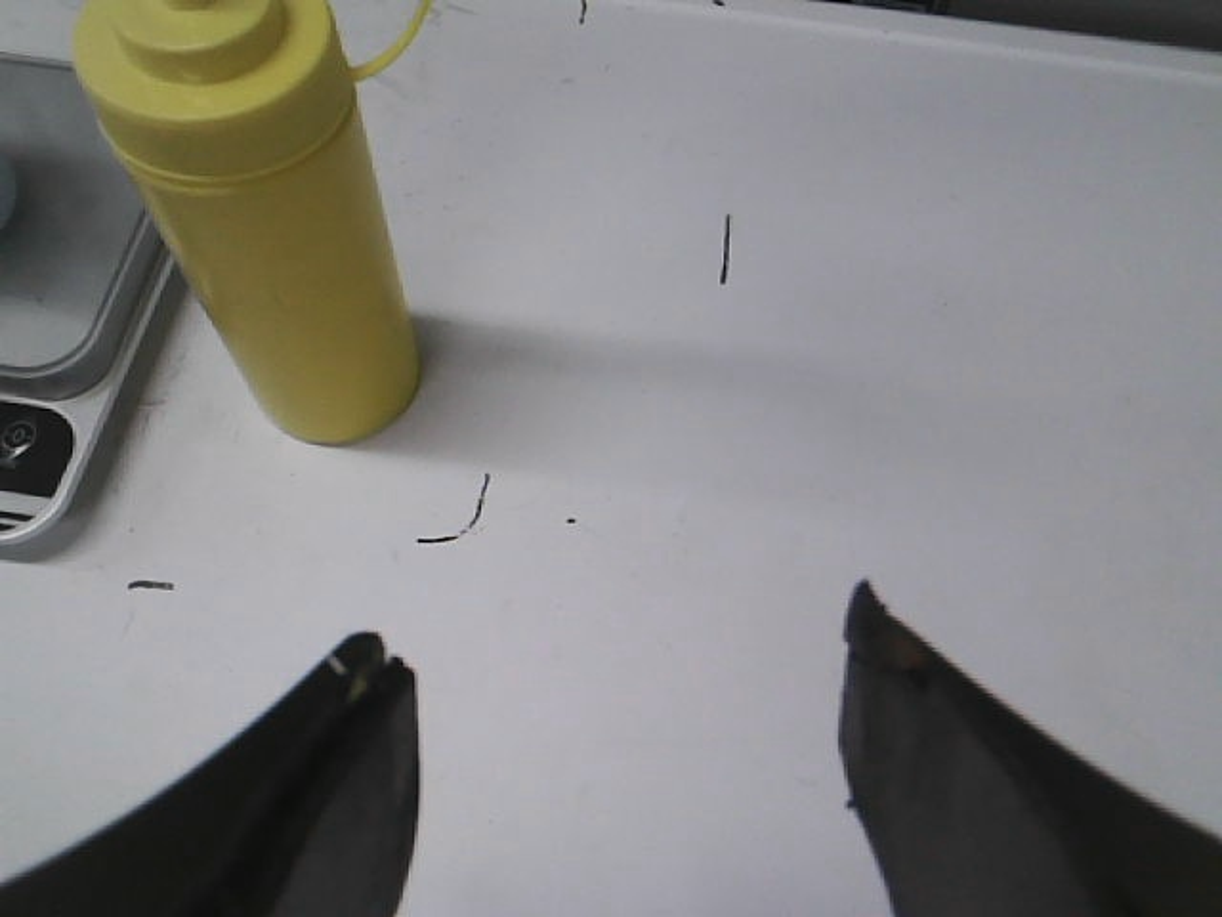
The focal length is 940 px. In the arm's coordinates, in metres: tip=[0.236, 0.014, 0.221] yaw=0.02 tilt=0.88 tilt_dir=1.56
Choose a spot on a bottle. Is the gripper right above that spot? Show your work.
Bottle: pixel (222, 100)
Where the gripper would land: (608, 867)
Gap right in the image ≈ -0.089 m
Gap up in the image ≈ 0.147 m
Image right, in the arm's axes = (cos(yaw), sin(yaw)) = (cos(0.02), sin(0.02)) = (1.000, 0.020)
Image up, in the arm's axes = (-sin(yaw), cos(yaw)) = (-0.020, 1.000)
Move = gap right × image right + gap up × image up = -0.089 × (1.000, 0.020) + 0.147 × (-0.020, 1.000) = (-0.092, 0.145) m
Target = tip + move = (0.236, 0.014) + (-0.092, 0.145) = (0.144, 0.159) m
Distance to move = √((-0.092)² + 0.145²) = 0.172 m
Lined up (within 0.02 m)? 0.172 ≥ 0.02, so no
